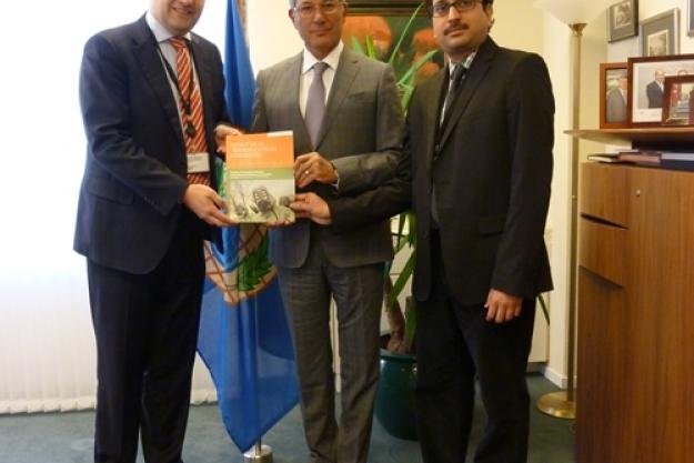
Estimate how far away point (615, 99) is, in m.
2.125
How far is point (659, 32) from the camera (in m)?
2.402
